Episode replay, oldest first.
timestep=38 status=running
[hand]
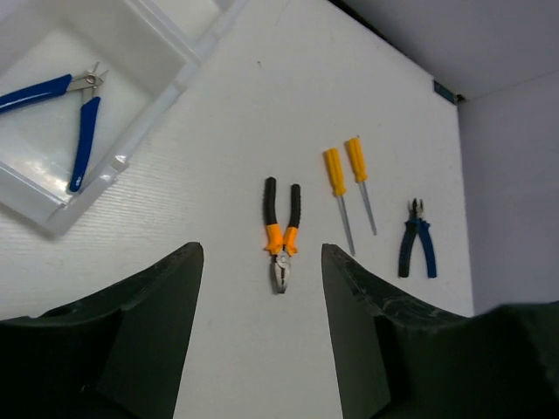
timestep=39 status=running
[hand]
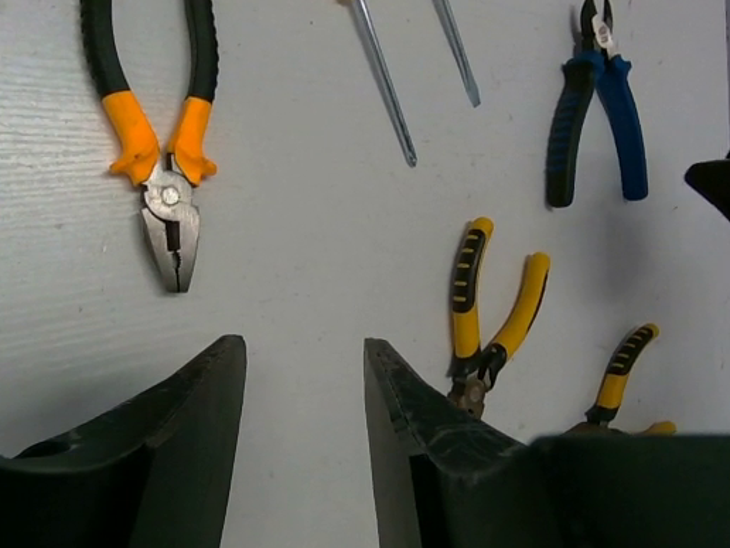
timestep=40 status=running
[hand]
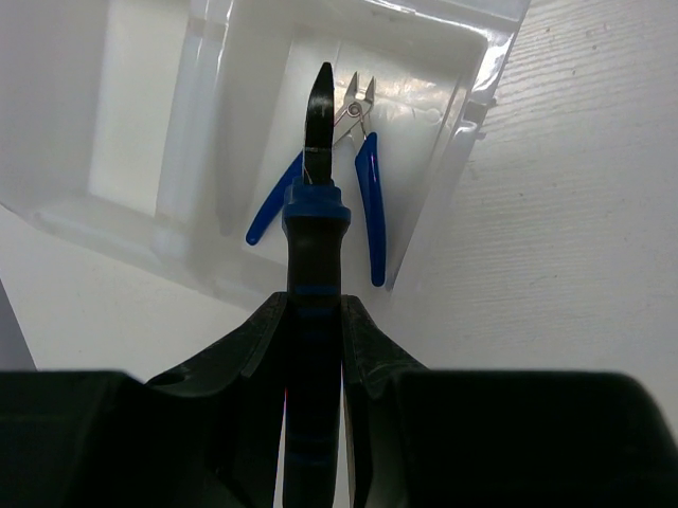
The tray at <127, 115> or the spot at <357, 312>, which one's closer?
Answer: the spot at <357, 312>
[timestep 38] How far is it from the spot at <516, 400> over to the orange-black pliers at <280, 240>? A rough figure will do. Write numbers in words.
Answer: thirty-eight centimetres
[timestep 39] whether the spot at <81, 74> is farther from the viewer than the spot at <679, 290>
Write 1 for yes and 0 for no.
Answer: 0
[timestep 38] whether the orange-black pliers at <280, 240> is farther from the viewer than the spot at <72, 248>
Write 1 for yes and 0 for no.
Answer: 1
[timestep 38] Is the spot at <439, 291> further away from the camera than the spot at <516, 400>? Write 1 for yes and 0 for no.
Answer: 1
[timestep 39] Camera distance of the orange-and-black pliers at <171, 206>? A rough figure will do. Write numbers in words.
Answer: twenty-three centimetres
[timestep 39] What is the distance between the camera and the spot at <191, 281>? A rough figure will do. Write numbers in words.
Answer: twenty-five centimetres
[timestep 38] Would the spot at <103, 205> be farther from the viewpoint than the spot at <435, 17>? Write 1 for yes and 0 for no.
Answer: 0
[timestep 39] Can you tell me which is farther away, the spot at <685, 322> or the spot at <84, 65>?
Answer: the spot at <685, 322>
